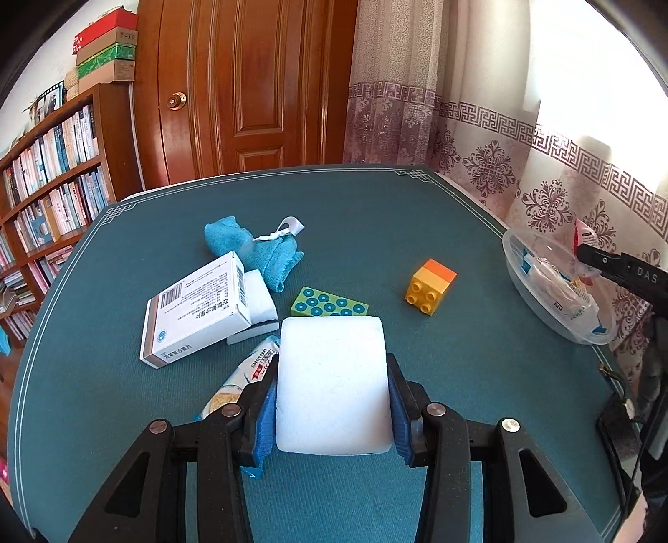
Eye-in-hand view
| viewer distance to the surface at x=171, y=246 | 28.2cm |
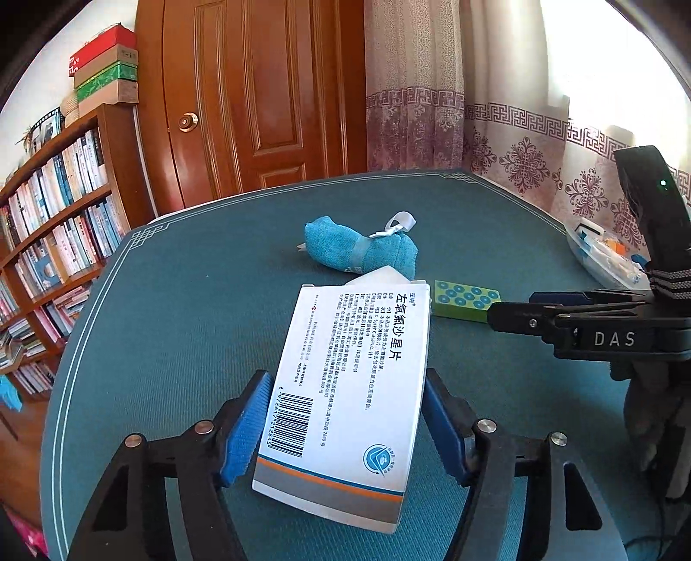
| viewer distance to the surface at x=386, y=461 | 8.1cm |
